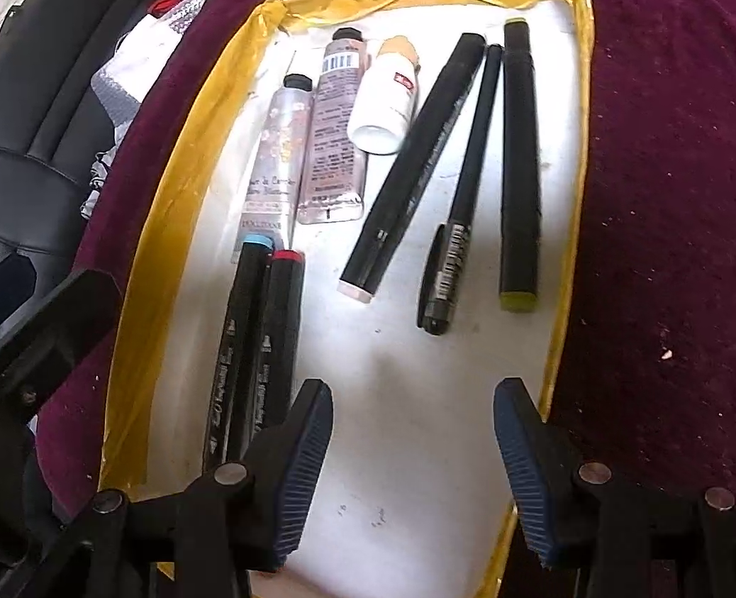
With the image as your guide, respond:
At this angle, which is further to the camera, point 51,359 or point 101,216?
point 101,216

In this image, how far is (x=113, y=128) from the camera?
0.90 m

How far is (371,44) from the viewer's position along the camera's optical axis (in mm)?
208

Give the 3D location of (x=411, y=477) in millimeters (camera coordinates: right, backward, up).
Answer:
(16, -159, -69)

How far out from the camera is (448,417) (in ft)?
0.52

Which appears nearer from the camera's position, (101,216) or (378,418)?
(378,418)

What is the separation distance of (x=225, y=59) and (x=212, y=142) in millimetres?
49

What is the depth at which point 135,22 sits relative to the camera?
882mm

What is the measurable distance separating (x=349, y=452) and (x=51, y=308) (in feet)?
0.41

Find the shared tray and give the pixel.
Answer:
(578,46)

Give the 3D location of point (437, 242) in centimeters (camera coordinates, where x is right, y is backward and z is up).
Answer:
(2.8, -17.2, 2.3)

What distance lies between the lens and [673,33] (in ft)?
0.52

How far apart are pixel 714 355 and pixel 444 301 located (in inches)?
4.35

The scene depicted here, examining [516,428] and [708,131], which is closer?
[516,428]

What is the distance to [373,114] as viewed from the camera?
0.18 metres

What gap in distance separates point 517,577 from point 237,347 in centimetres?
15.6

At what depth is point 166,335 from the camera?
21.4cm

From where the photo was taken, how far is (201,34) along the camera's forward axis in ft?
1.04
